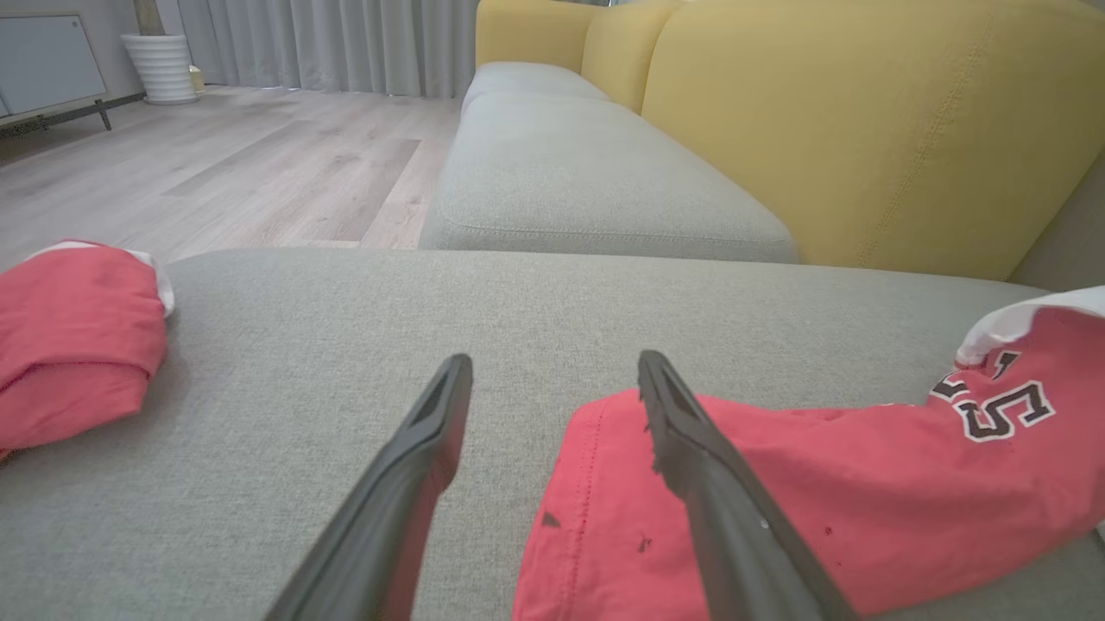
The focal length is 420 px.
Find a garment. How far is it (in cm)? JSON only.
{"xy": [86, 296], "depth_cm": 20.4}
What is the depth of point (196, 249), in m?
1.07
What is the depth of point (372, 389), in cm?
23.5
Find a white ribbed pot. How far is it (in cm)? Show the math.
Position in the image: (159, 53)
Edge pixels: (138, 72), (189, 62)
Apparent span = sqrt((189 - 138)^2 + (72 - 62)^2) = 52 px
Physical span: about 29.2 cm
Distance from the camera = focal length * physical span / apparent span = 420 * 29.2 / 52 = 235.8 cm
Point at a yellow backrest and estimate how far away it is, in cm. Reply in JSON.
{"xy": [899, 115], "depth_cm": 51.8}
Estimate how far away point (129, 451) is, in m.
0.19
